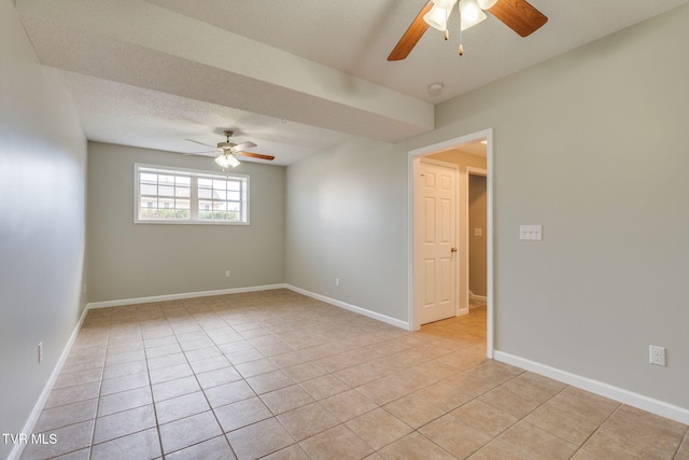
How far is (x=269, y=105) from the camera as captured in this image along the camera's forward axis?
9.34 ft

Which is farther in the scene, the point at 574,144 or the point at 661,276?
the point at 574,144

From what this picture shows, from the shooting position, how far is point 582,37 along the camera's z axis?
232 cm

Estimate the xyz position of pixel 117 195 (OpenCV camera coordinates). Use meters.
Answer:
(-3.70, -0.56, 5.12)

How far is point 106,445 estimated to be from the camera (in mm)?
1768

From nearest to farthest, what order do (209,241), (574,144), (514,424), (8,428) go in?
(8,428), (514,424), (574,144), (209,241)

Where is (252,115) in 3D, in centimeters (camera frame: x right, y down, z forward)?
(-111, -137, 377)

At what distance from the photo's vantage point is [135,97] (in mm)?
3289

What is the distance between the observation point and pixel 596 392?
2340 millimetres

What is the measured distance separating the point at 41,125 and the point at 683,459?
4.43 m

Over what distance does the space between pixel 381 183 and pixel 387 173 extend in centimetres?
16

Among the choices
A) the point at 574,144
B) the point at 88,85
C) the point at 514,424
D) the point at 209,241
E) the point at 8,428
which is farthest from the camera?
the point at 209,241

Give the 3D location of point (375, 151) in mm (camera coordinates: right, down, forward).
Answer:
(429, -1099, 4387)

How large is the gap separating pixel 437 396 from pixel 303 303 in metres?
3.33

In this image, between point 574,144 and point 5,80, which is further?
point 574,144

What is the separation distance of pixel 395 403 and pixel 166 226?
5.00m

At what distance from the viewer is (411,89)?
3.19 meters

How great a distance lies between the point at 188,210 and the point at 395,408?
204 inches

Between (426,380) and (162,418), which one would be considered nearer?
(162,418)

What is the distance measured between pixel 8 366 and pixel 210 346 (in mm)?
1842

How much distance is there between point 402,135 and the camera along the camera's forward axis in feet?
12.3

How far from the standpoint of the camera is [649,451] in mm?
1725

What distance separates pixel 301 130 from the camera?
4.38 m
